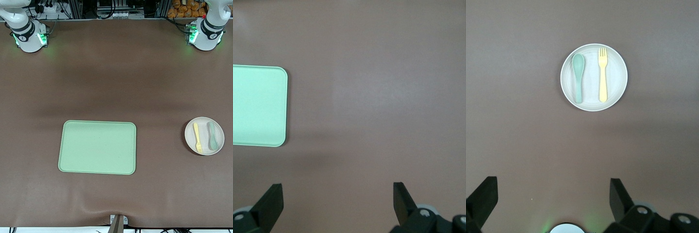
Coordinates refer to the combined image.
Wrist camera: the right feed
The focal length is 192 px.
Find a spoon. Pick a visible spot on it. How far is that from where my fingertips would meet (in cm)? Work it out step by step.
Where the fingertips would meet: pixel (553, 189), depth ~ 16.4 cm
Spoon: pixel (578, 78), depth ~ 58.1 cm
Ahead = object depth - fingertip depth = 58.1 - 16.4 = 41.7 cm
Right of the fingertips ~ 4.8 cm
Down from the fingertips ~ -18.0 cm
Total distance = sqrt(ahead**2 + right**2 + down**2) = sqrt(41.7**2 + 4.8**2 + (-18.0)**2) = 45.7 cm
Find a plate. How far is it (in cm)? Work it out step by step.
Pixel: (594, 99)
Edge pixels: (594, 43), (594, 111)
Span in pixels = 111 - 43 = 68 px
Real span ~ 20.5 cm
Depth = focal length * real span / span in pixels = 192 * 20.5 / 68 = 57.9 cm
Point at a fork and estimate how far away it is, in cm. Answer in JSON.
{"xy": [603, 76], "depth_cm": 58.3}
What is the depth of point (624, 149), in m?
0.64
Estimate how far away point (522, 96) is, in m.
0.62
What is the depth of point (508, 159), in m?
0.67
